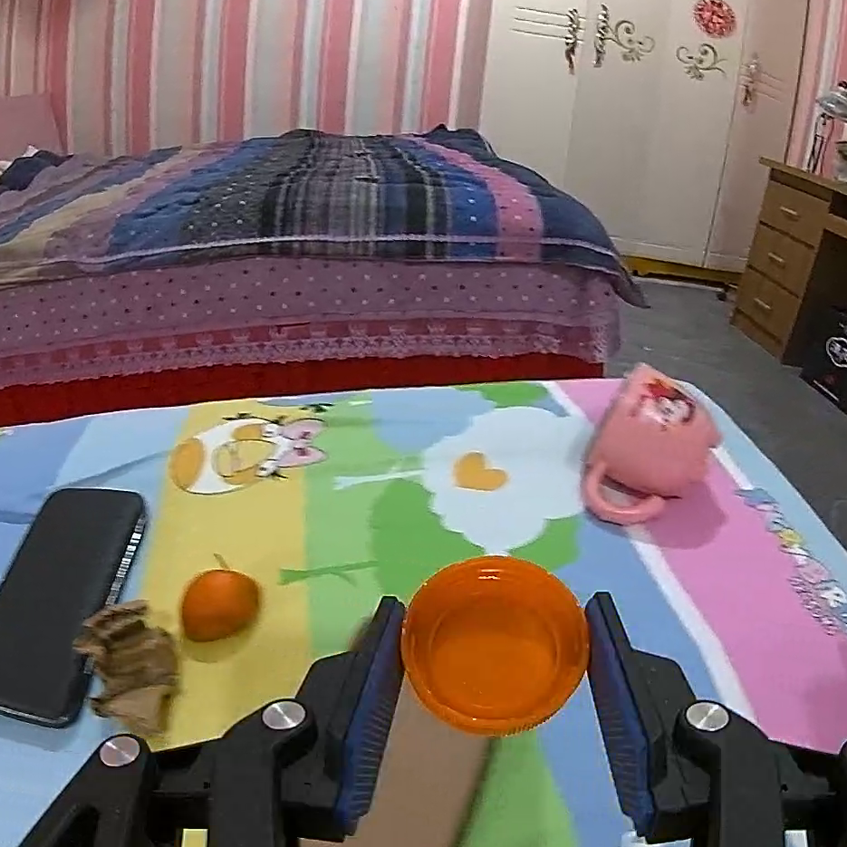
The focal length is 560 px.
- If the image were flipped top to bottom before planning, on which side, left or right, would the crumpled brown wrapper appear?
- left
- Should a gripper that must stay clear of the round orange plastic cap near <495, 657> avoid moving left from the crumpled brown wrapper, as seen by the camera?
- no
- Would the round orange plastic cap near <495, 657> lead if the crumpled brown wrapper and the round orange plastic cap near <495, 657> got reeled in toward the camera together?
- yes
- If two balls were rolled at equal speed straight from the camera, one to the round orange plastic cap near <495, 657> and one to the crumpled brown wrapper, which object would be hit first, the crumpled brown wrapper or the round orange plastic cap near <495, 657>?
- the round orange plastic cap
